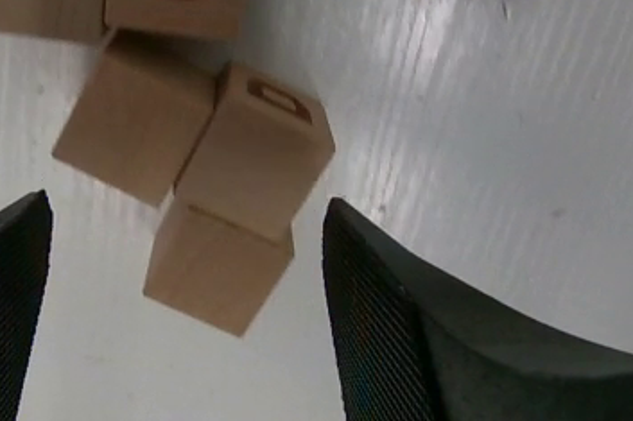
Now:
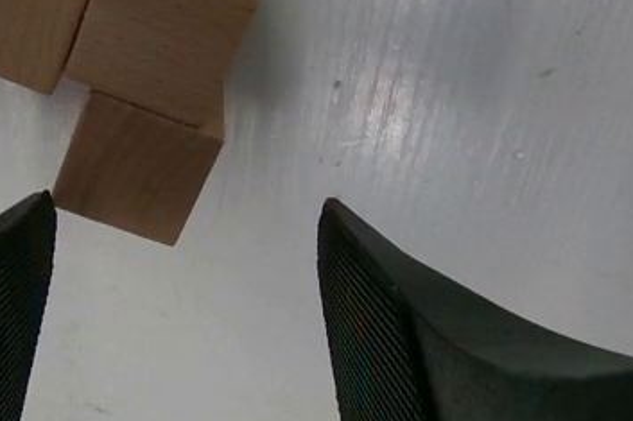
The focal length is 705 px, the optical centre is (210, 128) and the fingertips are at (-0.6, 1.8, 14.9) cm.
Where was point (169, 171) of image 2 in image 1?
[246, 276]
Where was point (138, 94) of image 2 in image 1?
[229, 212]
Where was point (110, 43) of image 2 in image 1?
[210, 170]
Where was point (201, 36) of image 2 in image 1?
[286, 172]
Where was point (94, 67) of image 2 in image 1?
[195, 187]
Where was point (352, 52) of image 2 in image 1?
[398, 182]
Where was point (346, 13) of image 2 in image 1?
[397, 151]
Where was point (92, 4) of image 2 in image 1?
[204, 141]
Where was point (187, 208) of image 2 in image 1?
[256, 308]
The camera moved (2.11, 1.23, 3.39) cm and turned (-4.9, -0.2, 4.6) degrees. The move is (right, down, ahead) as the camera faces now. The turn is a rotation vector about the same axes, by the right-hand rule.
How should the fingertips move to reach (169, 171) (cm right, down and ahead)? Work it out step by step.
In image 1: (246, 276)
Lens distortion: small
Without the rotation = (246, 276) rotated by (4.9, 0.2, -4.6) degrees = (257, 211)
Shift in x = 257 - 169 = 88 px
Pixels from centre = 257 - 210 = 47 px
Depth = (focal length × move right - pixels from centre × move ahead) / shift = (705 × 2.11 - 47 × 3.39) / 88 = (1487.55 - 159.33) / 88 = 1328.22 / 88 = 15.1 cm
Right of the camera = (x - centre x) × depth / focal length = (169 - 210) × 15.1 / 705 = -0.9 cm
Down from the camera = (y - centre y) × depth / focal length = (171 - 128) × 15.1 / 705 = 0.9 cm
Offset = (right, down, depth) - fingertips = (-0.9, 0.9, 15.1) - (-0.6, 1.8, 14.9) = (-0.3, -0.9, 0.2) cm
If I closed now, would that point be between the fingertips? maybe
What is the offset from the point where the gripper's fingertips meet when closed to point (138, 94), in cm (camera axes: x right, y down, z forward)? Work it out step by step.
In image 1: (229, 212)
Lens distortion: small
Without the rotation = (229, 212) rotated by (4.9, 0.2, -4.6) degrees = (236, 150)
Shift in x = 236 - 138 = 98 px
Pixels from centre = 236 - 210 = 26 px
Depth = (focal length × move right - pixels from centre × move ahead) / shift = (705 × 2.11 - 26 × 3.39) / 98 = (1487.55 - 88.14) / 98 = 1399.41 / 98 = 14.3 cm
Right of the camera = (x - centre x) × depth / focal length = (138 - 210) × 14.3 / 705 = -1.5 cm
Down from the camera = (y - centre y) × depth / focal length = (94 - 128) × 14.3 / 705 = -0.7 cm
Offset = (right, down, depth) - fingertips = (-1.5, -0.7, 14.3) - (-0.6, 1.8, 14.9) = (-0.9, -2.5, -0.6) cm
If I closed now, would that point be between the fingertips? no
